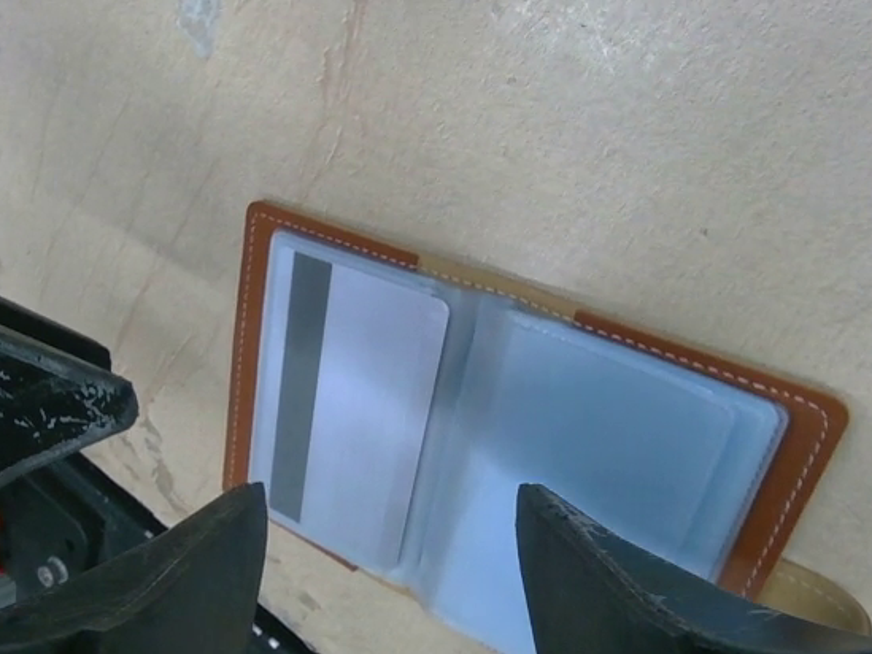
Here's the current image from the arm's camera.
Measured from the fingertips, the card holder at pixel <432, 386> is 4.1 centimetres away.
